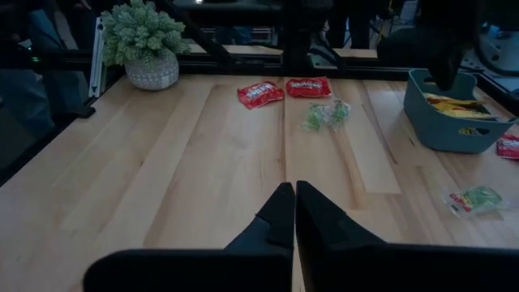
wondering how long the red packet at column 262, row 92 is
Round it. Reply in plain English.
The longest measurement of the red packet at column 262, row 92 is around 8 cm.
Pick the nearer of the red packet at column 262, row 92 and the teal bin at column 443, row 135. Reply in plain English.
Measured from the camera, the closer of the red packet at column 262, row 92 and the teal bin at column 443, row 135 is the teal bin.
